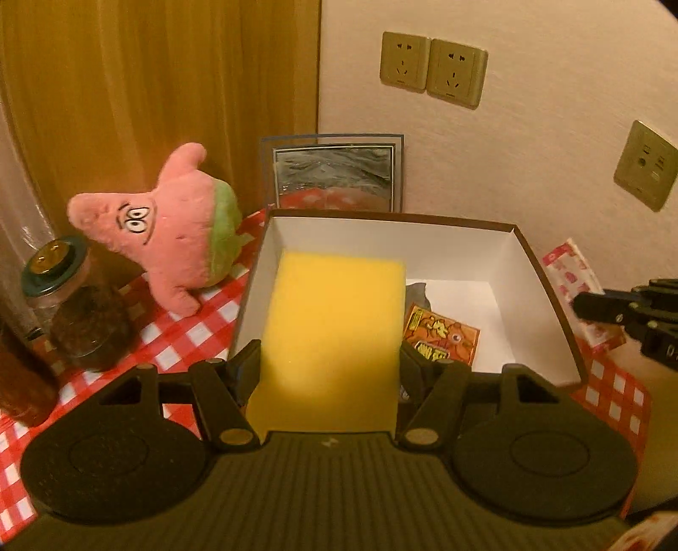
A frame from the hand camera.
**Question:** At what distance from the camera does the point at (232, 216) appear?
**Answer:** 41.2 centimeters

**Question:** how far is it the point at (149, 321) to the point at (417, 155)
**Answer:** 47.9 centimeters

**Question:** Roughly how far is the point at (156, 416) from the point at (232, 216) in the actual scene?
**Answer:** 37.8 centimeters

